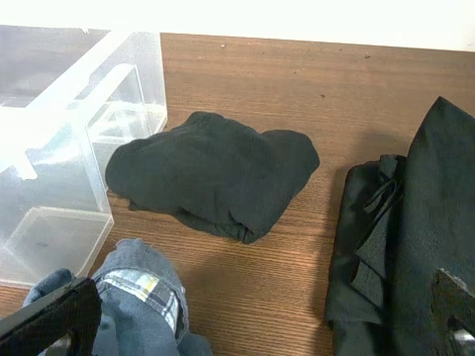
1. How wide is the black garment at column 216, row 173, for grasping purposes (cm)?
10.9
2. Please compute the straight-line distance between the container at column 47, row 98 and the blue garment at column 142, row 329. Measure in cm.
14.0
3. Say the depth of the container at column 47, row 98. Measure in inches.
7.3
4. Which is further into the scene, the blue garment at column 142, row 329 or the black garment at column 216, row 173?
black garment
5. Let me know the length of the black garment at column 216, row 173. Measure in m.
0.160
